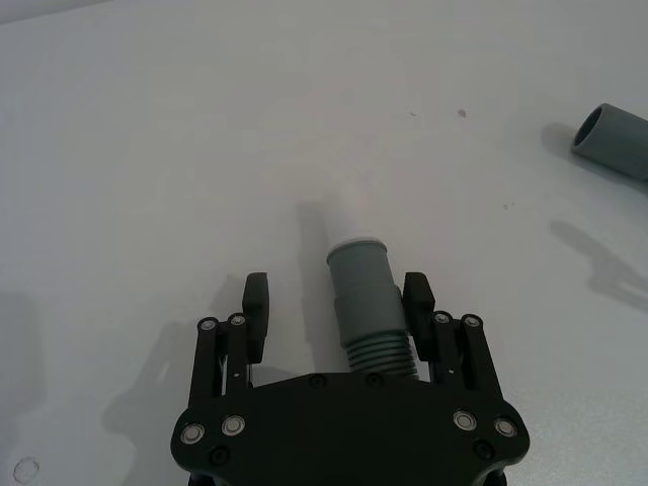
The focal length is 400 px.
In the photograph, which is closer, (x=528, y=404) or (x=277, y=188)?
(x=528, y=404)

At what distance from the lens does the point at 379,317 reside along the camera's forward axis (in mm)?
147

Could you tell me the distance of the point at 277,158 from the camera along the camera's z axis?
0.200 meters

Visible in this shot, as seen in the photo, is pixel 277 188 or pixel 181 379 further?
pixel 277 188

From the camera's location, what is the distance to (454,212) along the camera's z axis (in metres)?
0.189

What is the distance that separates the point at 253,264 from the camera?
175 mm

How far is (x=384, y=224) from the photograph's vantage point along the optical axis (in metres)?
0.182

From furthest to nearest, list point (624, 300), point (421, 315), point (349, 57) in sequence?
point (349, 57) > point (624, 300) > point (421, 315)

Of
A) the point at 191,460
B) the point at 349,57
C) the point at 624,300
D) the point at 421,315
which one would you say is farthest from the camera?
the point at 349,57

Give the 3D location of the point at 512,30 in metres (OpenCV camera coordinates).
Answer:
(0.128, -0.144, 0.265)

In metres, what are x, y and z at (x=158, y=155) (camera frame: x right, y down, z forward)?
(-0.082, -0.045, 0.199)

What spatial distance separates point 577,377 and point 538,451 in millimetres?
37

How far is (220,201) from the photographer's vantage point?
0.187 metres

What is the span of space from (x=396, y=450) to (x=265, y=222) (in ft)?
0.383

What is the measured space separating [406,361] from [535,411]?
0.180ft

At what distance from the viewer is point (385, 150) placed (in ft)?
0.664

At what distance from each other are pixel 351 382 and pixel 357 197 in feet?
0.326

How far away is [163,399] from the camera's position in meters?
0.149

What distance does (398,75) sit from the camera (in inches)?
9.01

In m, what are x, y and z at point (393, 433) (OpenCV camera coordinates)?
(0.018, 0.047, 0.099)

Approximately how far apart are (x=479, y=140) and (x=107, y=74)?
212 mm

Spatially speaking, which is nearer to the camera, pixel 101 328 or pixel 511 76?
pixel 101 328
